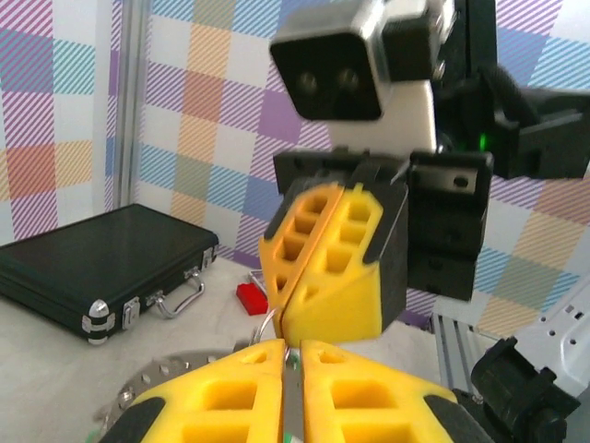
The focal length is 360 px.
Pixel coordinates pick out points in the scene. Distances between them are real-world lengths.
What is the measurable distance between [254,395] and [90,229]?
61.8 centimetres

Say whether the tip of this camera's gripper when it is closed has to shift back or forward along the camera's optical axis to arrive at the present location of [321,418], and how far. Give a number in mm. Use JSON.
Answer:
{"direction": "back", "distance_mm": 34}

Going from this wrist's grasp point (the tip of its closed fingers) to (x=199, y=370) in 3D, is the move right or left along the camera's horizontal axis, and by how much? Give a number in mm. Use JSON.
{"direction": "left", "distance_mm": 19}

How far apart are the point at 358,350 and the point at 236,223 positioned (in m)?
0.383

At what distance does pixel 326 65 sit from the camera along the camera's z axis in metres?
0.136

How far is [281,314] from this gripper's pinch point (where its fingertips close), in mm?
30

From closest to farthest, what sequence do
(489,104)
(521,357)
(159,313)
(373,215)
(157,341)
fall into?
1. (373,215)
2. (489,104)
3. (521,357)
4. (157,341)
5. (159,313)

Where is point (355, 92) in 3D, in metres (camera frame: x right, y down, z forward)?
(0.026, -0.051, 0.141)

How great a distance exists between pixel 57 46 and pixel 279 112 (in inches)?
15.62

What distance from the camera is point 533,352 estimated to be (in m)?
0.372

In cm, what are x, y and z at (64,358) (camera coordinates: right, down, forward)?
(-27.2, 16.3, 43.1)

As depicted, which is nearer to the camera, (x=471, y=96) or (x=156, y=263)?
(x=471, y=96)

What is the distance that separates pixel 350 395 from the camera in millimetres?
73

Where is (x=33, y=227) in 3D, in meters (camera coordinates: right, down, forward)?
(-0.475, 0.009, 0.665)

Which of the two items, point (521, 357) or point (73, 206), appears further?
point (73, 206)

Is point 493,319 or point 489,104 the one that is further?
point 493,319

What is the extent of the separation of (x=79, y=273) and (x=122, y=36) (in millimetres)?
506

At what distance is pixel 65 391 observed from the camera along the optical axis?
39.2 centimetres

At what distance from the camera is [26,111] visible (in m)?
0.589

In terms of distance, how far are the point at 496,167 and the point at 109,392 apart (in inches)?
17.28

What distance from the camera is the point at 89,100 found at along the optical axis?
70.2 centimetres

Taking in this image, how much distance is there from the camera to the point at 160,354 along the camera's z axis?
18.51 inches

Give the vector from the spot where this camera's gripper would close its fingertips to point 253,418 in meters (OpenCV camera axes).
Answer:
(-0.007, -0.003, -0.034)

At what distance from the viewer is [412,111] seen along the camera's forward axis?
0.491 feet

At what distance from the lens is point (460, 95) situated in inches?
8.36

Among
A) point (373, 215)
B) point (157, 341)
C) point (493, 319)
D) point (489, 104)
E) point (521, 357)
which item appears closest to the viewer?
point (373, 215)

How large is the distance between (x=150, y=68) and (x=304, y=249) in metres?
0.770
